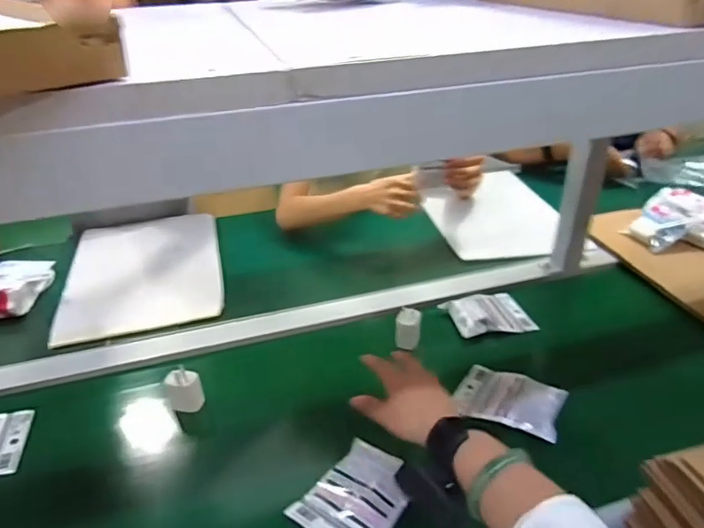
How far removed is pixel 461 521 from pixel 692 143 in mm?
1847

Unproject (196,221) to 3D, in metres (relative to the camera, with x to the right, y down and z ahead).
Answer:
(-0.325, -0.090, 1.077)

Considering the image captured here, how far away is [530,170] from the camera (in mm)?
1467

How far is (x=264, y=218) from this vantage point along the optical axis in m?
1.080

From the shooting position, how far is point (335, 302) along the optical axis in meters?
0.869

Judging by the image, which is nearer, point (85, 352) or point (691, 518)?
point (691, 518)

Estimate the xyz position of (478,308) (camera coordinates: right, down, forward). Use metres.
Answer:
(0.202, 0.072, 0.826)

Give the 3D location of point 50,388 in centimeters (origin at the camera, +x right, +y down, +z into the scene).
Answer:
(-41.2, 17.0, 70.6)

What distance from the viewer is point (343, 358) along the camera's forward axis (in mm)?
870

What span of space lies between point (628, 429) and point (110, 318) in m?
0.972

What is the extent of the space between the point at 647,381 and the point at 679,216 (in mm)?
311

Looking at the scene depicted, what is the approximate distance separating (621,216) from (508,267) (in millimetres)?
236

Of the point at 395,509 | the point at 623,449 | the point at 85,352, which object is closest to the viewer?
the point at 395,509

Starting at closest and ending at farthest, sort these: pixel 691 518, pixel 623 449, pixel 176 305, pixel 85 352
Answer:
1. pixel 691 518
2. pixel 85 352
3. pixel 176 305
4. pixel 623 449

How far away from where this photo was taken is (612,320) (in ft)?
3.259

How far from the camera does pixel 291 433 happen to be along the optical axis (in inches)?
33.16

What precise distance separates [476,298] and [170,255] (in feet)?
1.840

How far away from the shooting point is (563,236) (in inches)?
35.59

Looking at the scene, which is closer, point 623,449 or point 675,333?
point 675,333

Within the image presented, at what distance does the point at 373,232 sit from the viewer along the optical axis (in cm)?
105.8

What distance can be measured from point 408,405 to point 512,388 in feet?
0.747

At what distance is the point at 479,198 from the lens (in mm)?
1175
